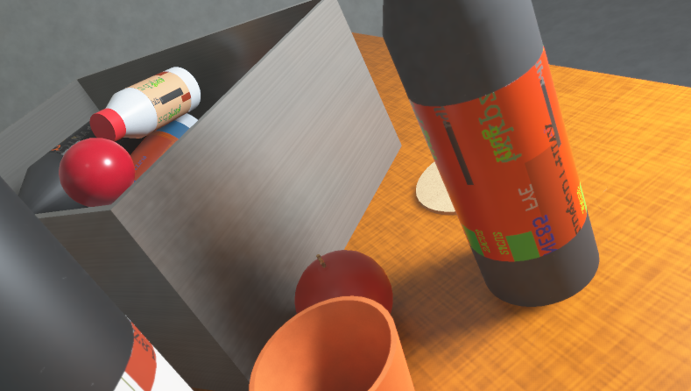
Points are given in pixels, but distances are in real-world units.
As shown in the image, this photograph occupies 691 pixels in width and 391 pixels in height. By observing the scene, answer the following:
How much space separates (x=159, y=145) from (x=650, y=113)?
0.452 m

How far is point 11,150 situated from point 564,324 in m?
0.614

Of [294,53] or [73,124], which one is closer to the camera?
[294,53]

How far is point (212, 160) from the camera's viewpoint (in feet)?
1.239

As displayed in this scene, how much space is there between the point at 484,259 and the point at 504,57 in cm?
13.5

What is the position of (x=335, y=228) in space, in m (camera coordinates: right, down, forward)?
(-0.008, 0.028, 0.487)

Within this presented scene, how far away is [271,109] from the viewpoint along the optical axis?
431 millimetres

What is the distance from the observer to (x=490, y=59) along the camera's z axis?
27.1 centimetres

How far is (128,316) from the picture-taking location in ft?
1.301

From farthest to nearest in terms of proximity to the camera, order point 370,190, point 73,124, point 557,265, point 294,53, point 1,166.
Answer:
point 73,124
point 1,166
point 370,190
point 294,53
point 557,265

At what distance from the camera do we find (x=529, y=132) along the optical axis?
11.58 inches

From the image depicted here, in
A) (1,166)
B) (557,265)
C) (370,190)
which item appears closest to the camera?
(557,265)

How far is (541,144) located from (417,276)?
16.2cm

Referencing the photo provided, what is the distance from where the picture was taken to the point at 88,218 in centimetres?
33.0

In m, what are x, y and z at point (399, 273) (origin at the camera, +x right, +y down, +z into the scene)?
(0.041, 0.060, 0.438)

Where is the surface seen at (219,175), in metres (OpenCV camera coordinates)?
(-0.083, -0.013, 0.382)

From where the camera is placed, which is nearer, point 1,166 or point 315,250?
point 315,250

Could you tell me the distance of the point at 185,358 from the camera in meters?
0.405

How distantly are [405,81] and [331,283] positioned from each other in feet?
0.457

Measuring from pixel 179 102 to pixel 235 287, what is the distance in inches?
10.24

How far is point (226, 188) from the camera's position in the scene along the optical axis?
1.266 feet

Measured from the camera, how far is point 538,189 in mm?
311
